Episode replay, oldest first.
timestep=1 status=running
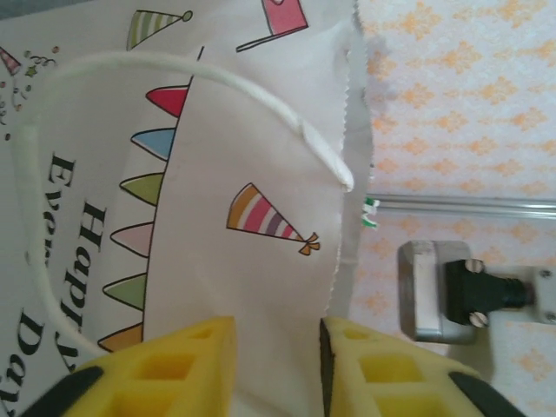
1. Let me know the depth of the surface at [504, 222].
0.798 m
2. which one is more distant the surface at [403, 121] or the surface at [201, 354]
the surface at [403, 121]
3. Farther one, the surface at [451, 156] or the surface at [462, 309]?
the surface at [451, 156]
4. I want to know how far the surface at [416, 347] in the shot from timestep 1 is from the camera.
0.072 m
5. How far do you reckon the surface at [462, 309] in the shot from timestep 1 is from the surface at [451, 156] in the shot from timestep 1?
0.684 m
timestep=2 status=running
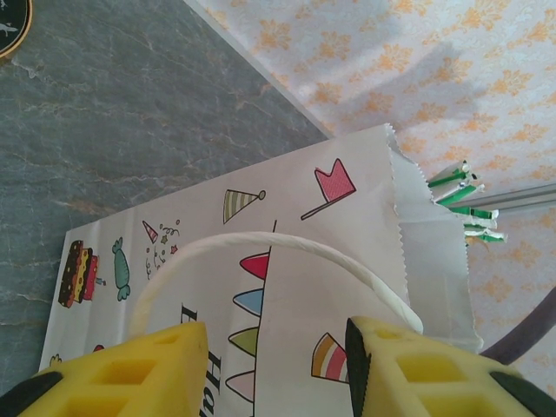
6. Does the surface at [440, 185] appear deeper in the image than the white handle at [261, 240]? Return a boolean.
true
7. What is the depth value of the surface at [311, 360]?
0.109 m
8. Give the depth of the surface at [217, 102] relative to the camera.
0.451 m
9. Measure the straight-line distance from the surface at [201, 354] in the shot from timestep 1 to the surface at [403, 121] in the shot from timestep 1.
0.685 m
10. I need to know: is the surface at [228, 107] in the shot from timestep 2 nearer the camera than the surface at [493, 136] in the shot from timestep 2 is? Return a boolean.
true
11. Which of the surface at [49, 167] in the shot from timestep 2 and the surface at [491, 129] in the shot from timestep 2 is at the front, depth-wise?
the surface at [49, 167] in the shot from timestep 2
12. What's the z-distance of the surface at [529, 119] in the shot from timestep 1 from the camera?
0.593 m
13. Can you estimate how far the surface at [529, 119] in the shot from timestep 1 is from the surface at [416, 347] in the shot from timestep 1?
0.693 m
